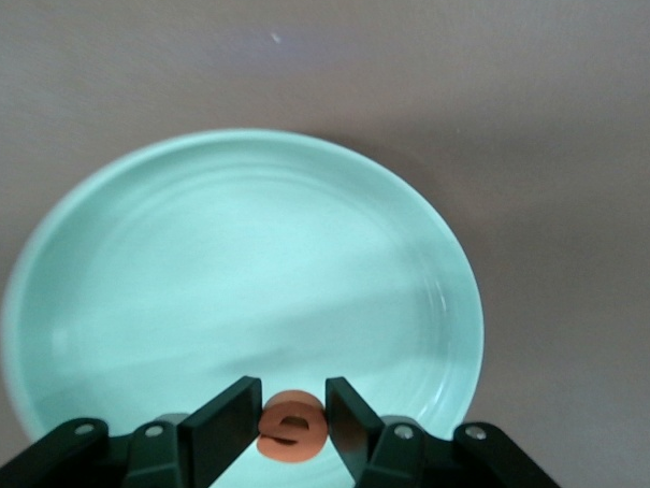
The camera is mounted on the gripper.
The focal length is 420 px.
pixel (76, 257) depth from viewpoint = 16.7 centimeters.
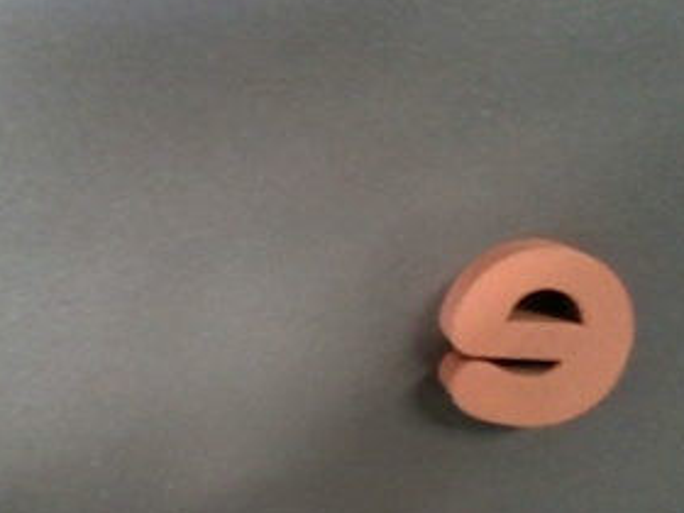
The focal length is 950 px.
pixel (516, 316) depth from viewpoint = 13.3 centimeters.
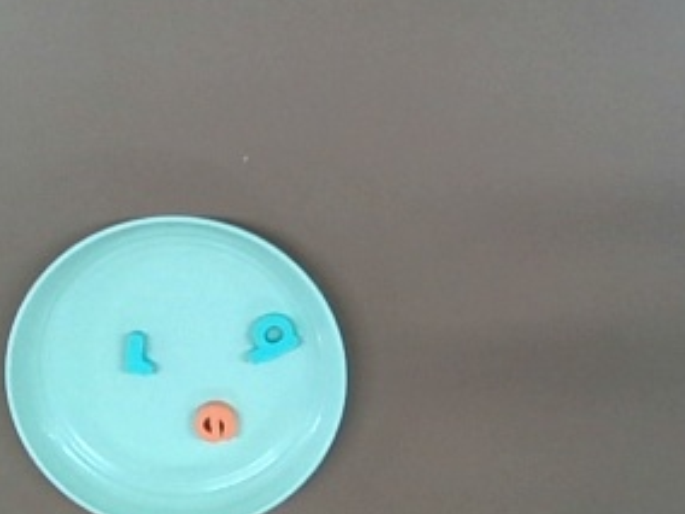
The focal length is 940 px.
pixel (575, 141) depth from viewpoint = 54.8 centimeters.
